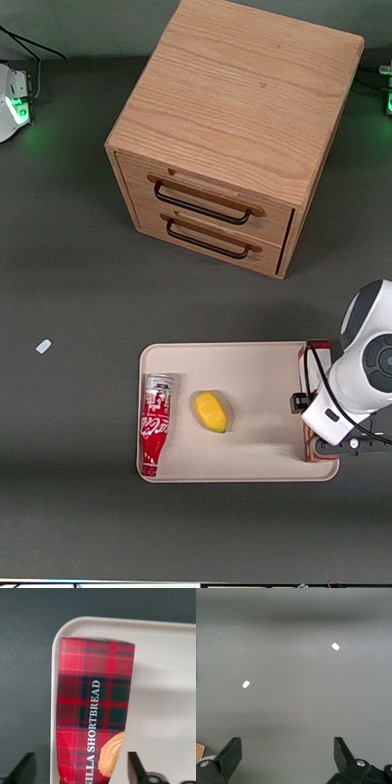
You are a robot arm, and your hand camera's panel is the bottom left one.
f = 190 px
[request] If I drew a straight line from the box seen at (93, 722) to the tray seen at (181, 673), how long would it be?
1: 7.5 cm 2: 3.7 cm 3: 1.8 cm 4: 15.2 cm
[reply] 4
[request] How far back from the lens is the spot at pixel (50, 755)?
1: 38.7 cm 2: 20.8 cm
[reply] 2
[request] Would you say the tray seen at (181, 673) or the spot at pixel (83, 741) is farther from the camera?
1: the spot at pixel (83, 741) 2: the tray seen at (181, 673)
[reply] 2
